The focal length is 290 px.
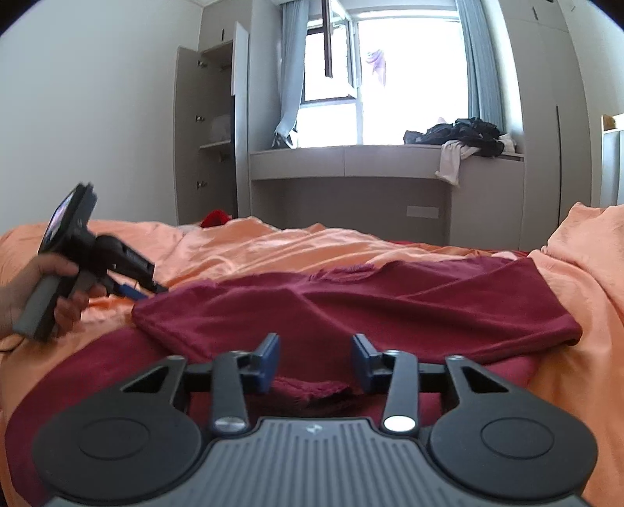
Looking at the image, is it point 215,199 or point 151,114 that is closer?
point 151,114

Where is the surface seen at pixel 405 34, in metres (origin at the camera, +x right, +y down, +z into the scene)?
(0.805, -2.133, 1.850)

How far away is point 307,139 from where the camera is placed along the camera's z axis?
2.392 meters

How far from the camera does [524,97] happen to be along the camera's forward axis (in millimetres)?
1166

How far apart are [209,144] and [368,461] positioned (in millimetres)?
2436

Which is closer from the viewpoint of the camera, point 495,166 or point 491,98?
point 495,166

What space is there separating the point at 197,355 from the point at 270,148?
2.222 metres

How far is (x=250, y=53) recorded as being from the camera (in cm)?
168.0

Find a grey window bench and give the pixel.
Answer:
(351, 160)

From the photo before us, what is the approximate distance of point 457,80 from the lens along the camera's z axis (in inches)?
70.73

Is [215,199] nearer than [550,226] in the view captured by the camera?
No

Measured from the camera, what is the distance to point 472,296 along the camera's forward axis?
10.20 inches

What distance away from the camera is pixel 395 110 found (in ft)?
6.909

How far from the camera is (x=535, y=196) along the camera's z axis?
1.324 m

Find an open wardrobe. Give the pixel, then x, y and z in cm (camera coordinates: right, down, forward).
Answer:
[210,129], at (-89.1, -120.5, 212.7)

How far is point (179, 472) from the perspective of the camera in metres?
0.043

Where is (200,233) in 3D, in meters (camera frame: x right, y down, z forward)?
(-0.373, -0.123, 0.881)

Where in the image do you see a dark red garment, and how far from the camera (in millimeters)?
(390,307), 246 millimeters

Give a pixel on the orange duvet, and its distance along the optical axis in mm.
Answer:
(296, 245), 640 mm

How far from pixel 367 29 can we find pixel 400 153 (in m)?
1.563

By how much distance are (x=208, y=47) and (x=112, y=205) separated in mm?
1533
